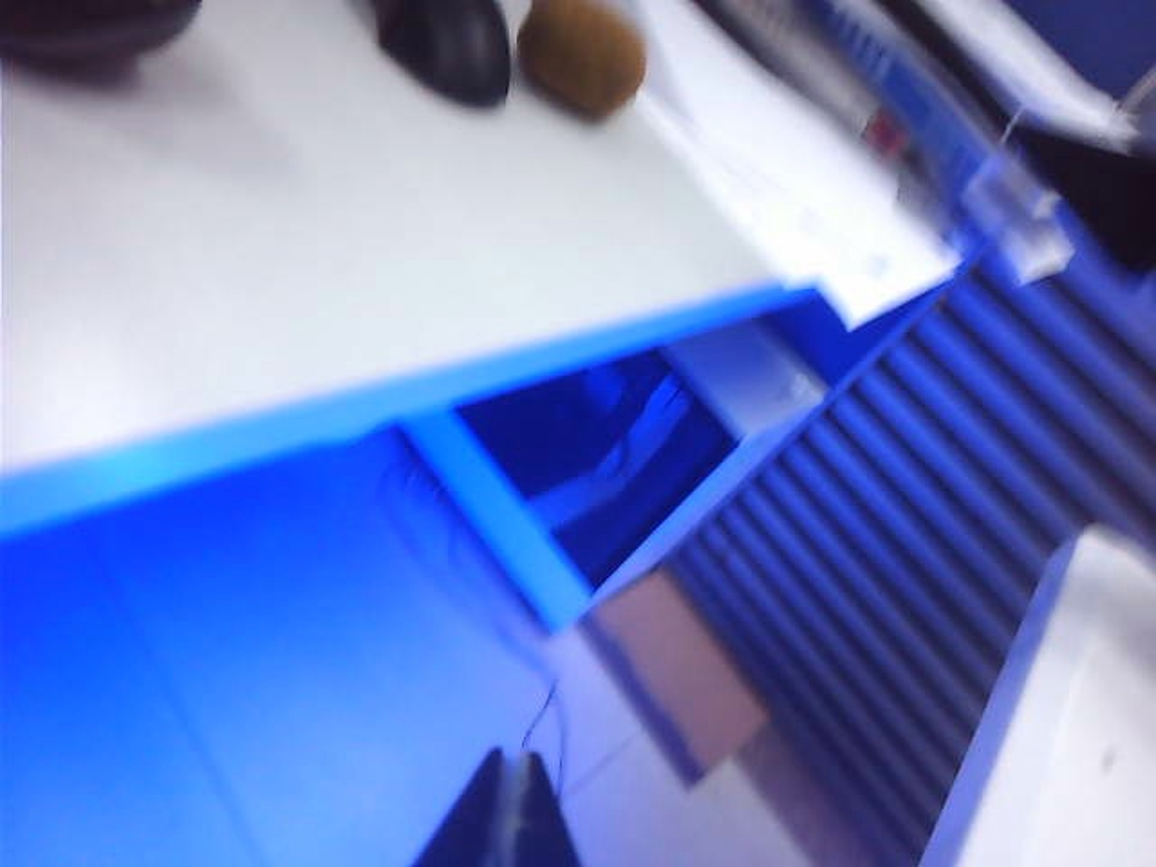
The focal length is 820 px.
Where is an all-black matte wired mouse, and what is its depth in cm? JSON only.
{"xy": [452, 44], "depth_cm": 37.8}
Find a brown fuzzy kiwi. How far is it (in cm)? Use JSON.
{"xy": [580, 49], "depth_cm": 42.1}
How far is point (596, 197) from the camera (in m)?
0.407
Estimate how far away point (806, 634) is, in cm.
115.6
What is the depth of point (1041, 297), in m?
0.863
